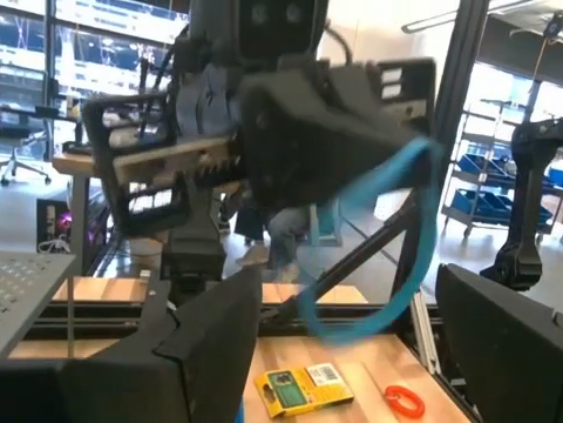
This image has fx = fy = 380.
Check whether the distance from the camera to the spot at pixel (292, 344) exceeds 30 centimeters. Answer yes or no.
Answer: yes
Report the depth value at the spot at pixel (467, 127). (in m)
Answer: 4.457 meters
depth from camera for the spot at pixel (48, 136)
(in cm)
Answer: 383.0 centimeters
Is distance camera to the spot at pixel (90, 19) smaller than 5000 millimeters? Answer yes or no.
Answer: yes
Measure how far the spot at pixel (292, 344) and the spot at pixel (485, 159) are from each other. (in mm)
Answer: 4515 millimeters
